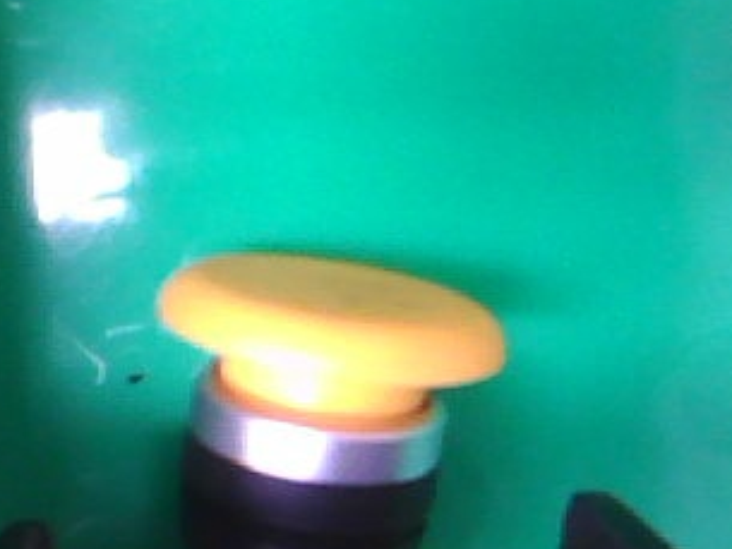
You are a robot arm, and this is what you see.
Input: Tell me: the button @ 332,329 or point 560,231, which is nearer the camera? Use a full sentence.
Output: For the button @ 332,329 versus point 560,231, closer to the camera is the button @ 332,329.
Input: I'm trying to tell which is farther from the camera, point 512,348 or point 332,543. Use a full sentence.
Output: Out of point 512,348 and point 332,543, the one further from the camera is point 512,348.
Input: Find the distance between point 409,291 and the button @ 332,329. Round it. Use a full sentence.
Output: Point 409,291 and the button @ 332,329 are 2 cm apart.
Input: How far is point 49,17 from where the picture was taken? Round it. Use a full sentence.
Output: From the lens, point 49,17 is about 14 cm away.
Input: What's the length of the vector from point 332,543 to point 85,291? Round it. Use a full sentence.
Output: Measured point to point, point 332,543 and point 85,291 are 5 cm apart.
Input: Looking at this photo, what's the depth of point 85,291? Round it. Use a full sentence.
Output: The estimated depth of point 85,291 from the camera is 15 cm.
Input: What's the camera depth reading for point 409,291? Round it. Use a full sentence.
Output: Point 409,291 sits 14 cm from the camera.
